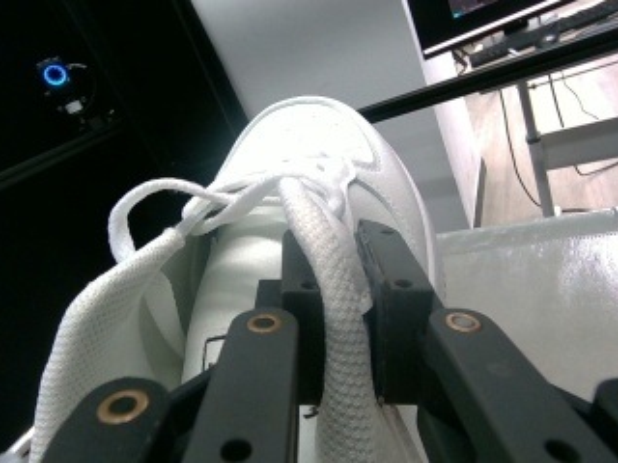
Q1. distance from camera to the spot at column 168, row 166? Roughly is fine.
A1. About 5 feet.

